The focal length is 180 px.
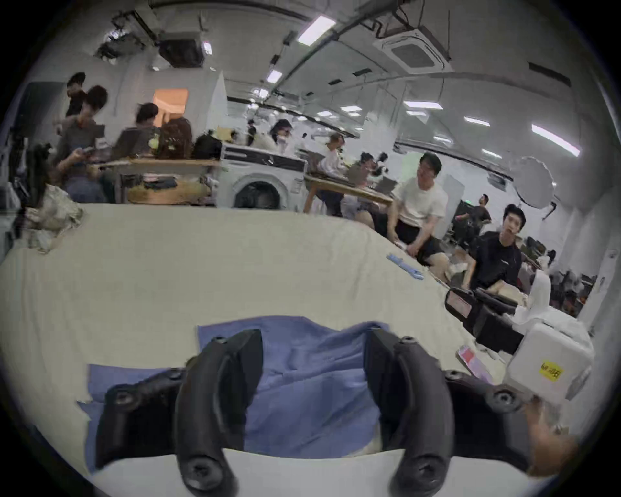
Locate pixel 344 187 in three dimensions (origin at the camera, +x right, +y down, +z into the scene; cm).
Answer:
(26.9, -48.4, 138.8)

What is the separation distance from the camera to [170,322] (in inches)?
9.93

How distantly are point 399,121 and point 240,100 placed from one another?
5974 millimetres

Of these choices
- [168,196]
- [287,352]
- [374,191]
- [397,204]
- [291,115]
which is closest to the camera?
[287,352]

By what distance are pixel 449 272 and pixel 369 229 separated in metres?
0.875

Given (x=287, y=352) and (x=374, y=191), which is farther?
(x=374, y=191)

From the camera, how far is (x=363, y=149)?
585.6 centimetres

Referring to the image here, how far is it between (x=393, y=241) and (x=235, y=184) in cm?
132.3

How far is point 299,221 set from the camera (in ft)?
2.875

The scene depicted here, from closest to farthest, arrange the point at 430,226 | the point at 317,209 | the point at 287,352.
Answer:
the point at 287,352, the point at 430,226, the point at 317,209

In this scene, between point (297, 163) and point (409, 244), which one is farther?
point (409, 244)

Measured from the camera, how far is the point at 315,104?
20.639 ft

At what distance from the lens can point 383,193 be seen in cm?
216.5

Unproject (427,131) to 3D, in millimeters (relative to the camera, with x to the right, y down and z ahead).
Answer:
(4598, -4641, 5346)

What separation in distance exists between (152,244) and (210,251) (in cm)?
18.9

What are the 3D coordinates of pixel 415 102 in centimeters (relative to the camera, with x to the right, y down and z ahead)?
(280.0, -394.3, 337.7)

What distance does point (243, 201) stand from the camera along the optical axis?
47.56 inches

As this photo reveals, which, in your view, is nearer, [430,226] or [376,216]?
[430,226]

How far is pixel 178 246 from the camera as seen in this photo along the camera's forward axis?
0.443m

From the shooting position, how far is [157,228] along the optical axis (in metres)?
0.481

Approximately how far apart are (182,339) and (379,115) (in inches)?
284.17

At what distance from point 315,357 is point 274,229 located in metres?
0.525

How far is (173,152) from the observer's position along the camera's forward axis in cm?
79.5
